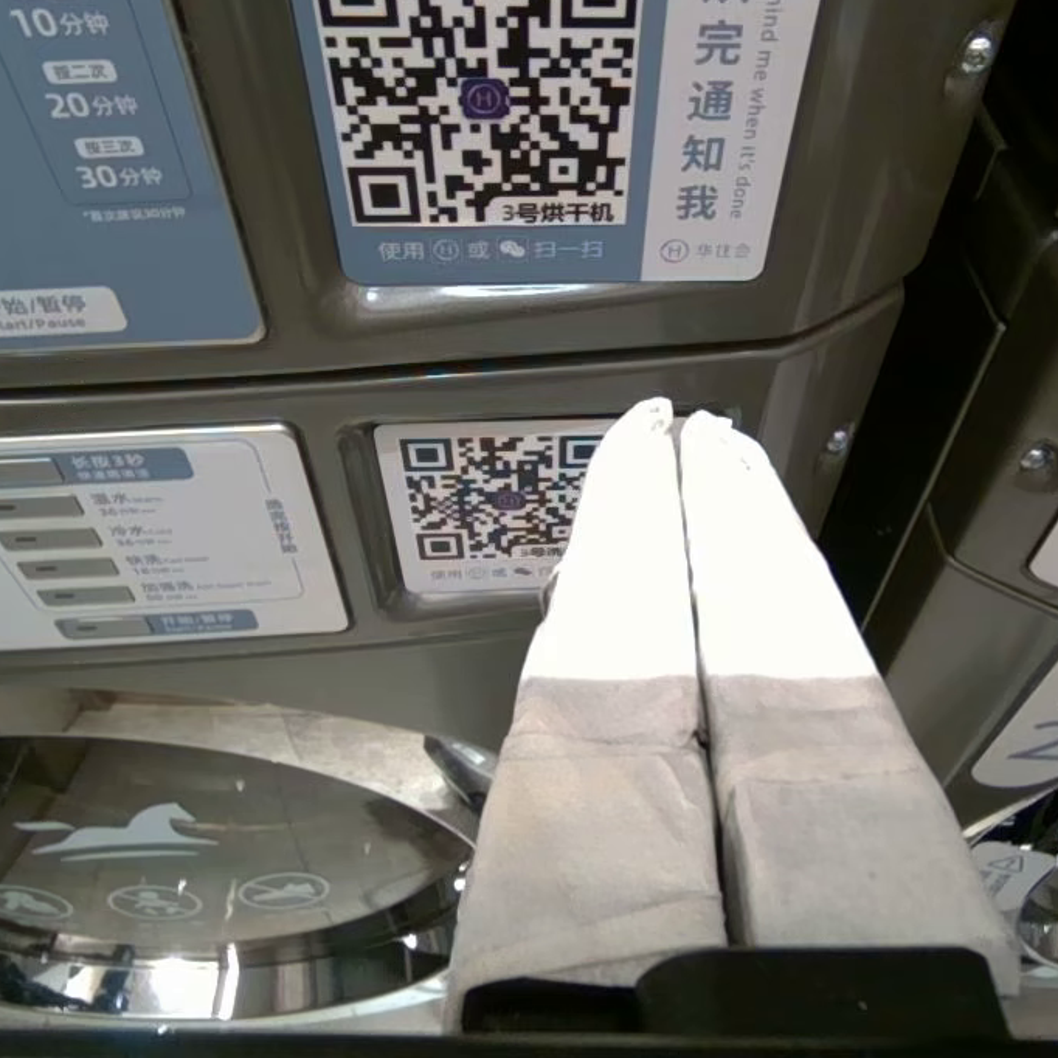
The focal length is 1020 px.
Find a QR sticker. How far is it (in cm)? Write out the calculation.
Location: (475, 31)
Edges: (326, 85), (636, 85)
Apparent span = 636 − 326 = 310 px
Real span ≈ 6.1 cm
Depth = focal length × real span / apparent span = 1020 × 6.1 / 310 = 20.1 cm
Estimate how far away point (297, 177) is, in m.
0.213
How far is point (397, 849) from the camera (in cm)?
55.0
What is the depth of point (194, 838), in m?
0.528
